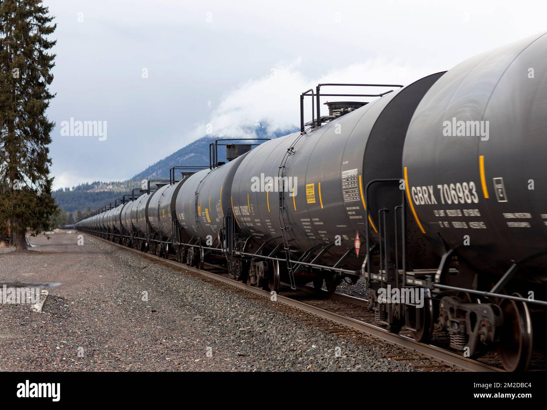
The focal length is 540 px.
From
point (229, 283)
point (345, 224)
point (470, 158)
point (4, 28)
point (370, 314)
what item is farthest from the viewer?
point (4, 28)

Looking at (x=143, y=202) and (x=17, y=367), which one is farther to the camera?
(x=143, y=202)

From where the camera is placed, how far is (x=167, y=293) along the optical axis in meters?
15.8

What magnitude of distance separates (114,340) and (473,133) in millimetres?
6959

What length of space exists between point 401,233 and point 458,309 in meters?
1.53

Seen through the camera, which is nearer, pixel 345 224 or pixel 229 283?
pixel 345 224

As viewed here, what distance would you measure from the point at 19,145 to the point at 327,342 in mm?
33907

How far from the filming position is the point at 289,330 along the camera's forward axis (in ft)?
32.2

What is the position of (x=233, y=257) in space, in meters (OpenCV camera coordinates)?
(-1.19, 1.58, 16.05)

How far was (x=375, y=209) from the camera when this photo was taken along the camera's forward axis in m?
7.72

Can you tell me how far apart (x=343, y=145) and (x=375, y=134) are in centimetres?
85

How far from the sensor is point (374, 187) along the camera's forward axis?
771cm

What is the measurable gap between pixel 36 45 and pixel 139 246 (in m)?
16.8

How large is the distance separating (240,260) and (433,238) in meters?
9.63

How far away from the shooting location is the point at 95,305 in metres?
13.3

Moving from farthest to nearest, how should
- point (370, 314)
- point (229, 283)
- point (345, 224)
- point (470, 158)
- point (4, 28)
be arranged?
point (4, 28) → point (229, 283) → point (370, 314) → point (345, 224) → point (470, 158)

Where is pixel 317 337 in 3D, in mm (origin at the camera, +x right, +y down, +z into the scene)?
(743, 2226, 9069)

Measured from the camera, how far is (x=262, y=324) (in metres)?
10.5

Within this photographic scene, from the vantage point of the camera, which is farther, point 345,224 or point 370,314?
point 370,314

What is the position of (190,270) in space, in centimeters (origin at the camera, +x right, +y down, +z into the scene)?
(-331, 263, 2157)

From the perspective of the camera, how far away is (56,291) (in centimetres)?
1567

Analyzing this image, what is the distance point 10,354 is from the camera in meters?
8.10

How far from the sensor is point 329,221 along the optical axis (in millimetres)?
9272
